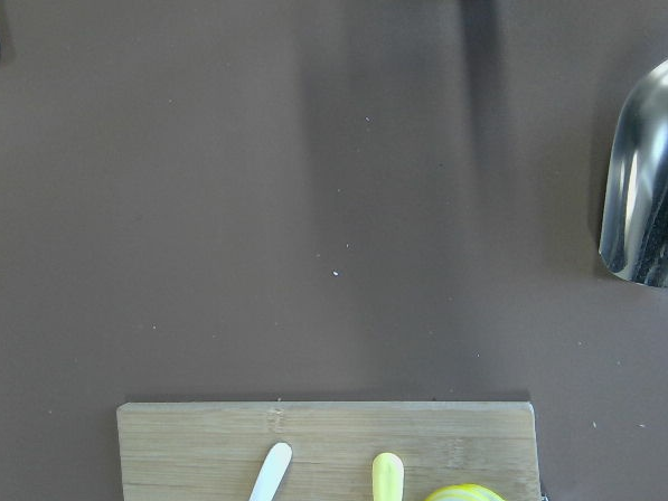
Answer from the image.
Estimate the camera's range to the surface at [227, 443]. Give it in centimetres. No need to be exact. 40
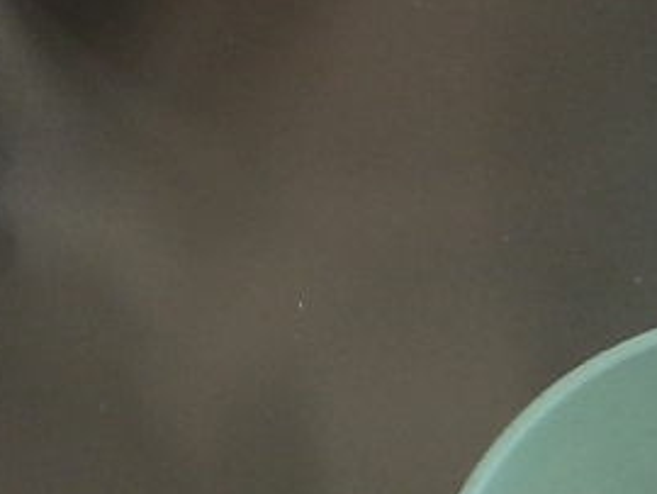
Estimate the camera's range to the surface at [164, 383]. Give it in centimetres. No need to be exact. 27
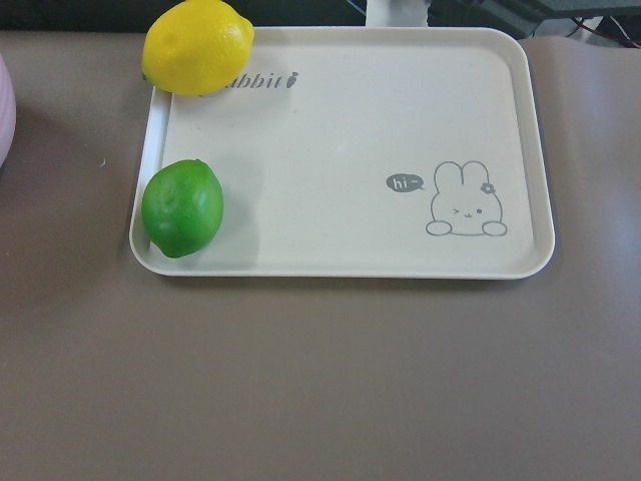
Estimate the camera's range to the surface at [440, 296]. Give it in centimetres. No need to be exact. 33
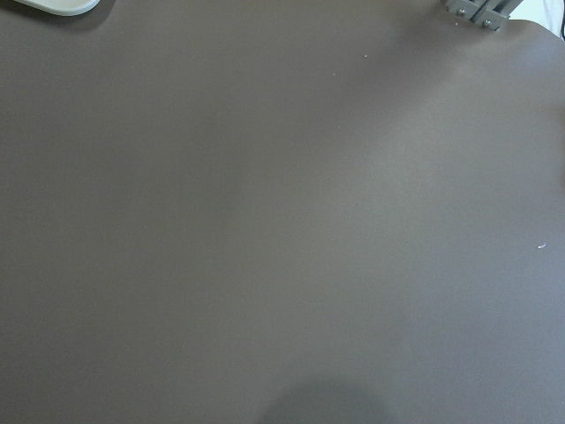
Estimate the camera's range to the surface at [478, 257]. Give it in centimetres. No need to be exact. 40
